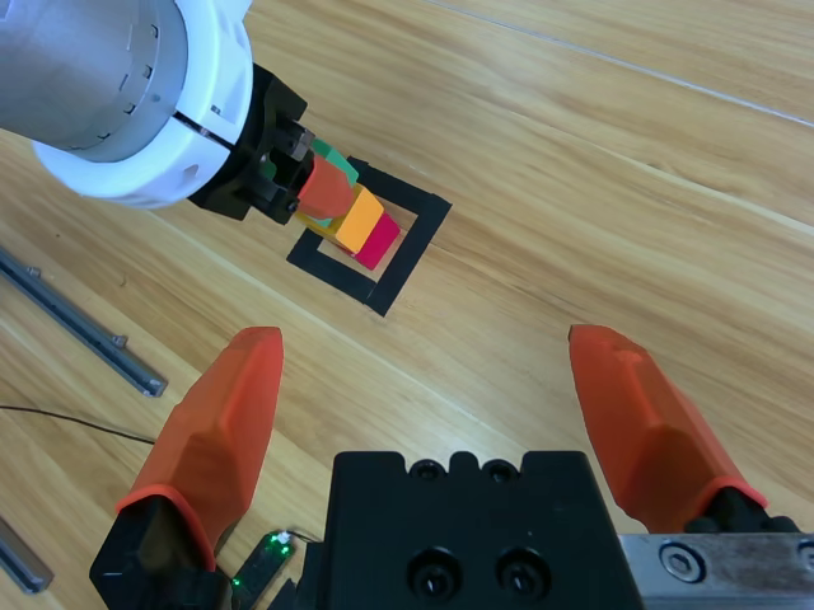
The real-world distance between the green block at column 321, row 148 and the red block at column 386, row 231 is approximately 10.3 cm.
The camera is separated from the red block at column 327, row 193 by 26.7 cm.
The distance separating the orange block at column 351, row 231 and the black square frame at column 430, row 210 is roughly 8.6 cm.
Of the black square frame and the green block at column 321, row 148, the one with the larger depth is the black square frame.
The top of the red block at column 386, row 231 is 3.6 cm above the tabletop.
